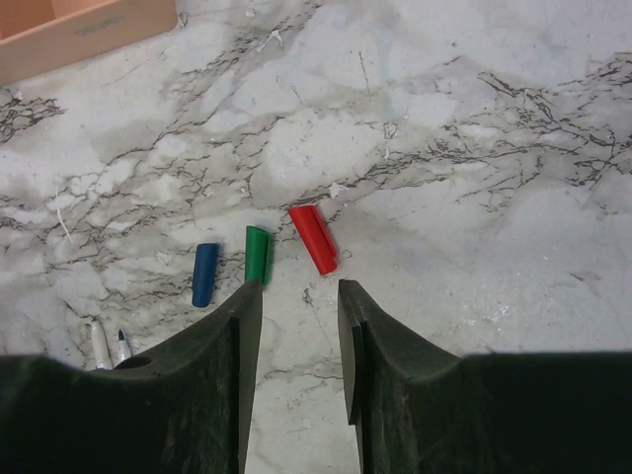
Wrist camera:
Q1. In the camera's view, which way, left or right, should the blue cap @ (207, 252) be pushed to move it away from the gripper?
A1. Left

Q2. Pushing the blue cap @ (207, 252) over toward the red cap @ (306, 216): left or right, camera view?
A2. Right

